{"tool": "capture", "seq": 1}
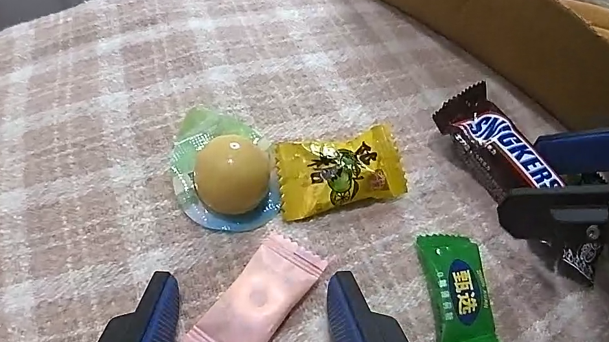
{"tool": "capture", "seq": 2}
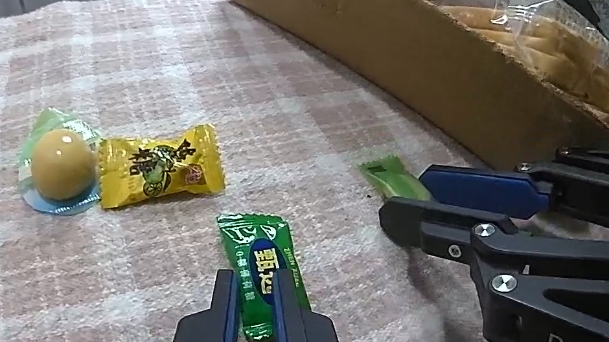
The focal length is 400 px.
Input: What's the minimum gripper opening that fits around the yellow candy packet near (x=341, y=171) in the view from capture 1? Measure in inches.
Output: 1.0
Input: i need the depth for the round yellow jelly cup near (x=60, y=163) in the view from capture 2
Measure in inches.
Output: 5.1
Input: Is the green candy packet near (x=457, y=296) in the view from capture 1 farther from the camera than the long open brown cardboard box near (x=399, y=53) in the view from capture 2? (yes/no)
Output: no
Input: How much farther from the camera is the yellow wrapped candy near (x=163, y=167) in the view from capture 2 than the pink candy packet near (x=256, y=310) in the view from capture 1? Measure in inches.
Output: 1.1
